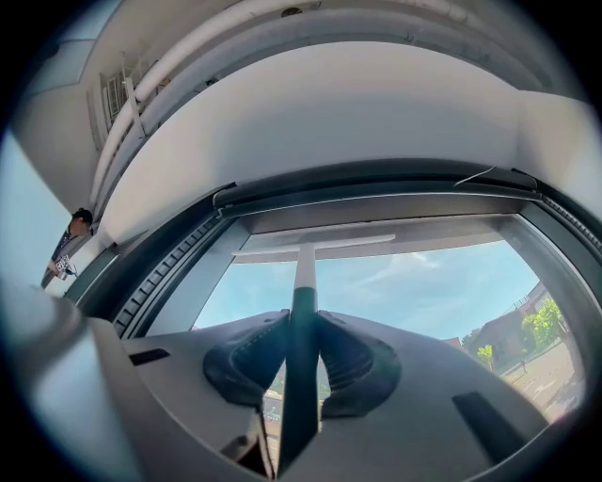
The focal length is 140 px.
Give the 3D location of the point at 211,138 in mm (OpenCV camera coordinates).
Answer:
(-218, -247, 261)

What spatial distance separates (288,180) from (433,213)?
0.912 ft

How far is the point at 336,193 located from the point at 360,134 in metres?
0.17

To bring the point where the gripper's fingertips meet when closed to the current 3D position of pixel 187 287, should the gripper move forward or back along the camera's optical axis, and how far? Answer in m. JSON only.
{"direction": "forward", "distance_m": 0.040}

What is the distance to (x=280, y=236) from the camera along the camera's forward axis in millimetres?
292

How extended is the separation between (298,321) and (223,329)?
5.5 centimetres

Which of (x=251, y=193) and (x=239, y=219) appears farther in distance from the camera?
(x=239, y=219)

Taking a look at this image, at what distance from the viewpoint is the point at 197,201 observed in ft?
0.72

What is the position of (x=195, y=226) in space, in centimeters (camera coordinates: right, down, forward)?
(-17.0, -2.4, 19.3)

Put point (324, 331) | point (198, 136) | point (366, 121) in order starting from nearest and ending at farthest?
point (324, 331), point (366, 121), point (198, 136)

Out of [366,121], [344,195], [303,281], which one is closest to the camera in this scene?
[303,281]

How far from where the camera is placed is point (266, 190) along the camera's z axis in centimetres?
21.4

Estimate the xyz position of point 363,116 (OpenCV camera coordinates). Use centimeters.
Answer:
(11.8, -24.3, 20.9)

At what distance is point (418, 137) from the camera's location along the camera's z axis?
0.21 m

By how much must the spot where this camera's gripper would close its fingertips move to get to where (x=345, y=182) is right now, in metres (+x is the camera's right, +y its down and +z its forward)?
(0.068, -0.137, 0.079)

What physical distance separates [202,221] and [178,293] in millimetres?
119

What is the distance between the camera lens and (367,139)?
0.23 meters

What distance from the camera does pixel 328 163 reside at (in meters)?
0.28

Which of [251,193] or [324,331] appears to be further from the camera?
[251,193]

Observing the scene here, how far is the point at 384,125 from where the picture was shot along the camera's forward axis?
8.31 inches

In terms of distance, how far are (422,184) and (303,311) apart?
219 mm

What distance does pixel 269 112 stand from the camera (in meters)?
0.22

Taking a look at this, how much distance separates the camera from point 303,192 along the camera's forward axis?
0.19 m

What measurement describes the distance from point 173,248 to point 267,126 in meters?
0.28

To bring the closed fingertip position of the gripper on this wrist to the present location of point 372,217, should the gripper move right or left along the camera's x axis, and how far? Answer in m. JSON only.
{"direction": "right", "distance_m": 0.135}

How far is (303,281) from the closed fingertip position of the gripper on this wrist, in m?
0.03

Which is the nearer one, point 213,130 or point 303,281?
point 303,281
